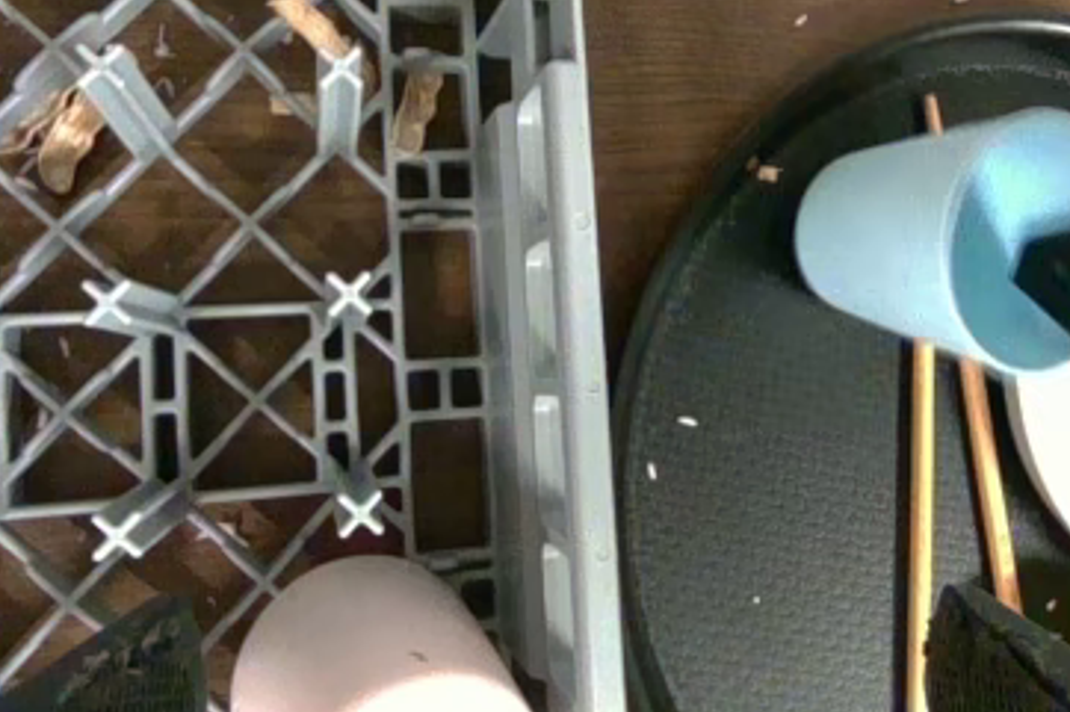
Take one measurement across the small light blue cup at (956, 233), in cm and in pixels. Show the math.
True size ≈ 6.8 cm
Opposite edges: (919, 338), (997, 118)
Size in the image = √((997 - 919)² + (338 - 118)²) = 233 px
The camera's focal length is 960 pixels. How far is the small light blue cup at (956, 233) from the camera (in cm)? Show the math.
Depth = focal length × true size / size in the image = 960 × 6.8 / 233 = 28.0 cm
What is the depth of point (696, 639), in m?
0.332
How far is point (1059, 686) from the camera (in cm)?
7.2
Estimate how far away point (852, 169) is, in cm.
31.9
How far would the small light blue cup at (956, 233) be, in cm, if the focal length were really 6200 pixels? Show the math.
Depth = focal length × true size / size in the image = 6200 × 6.8 / 233 = 180.9 cm
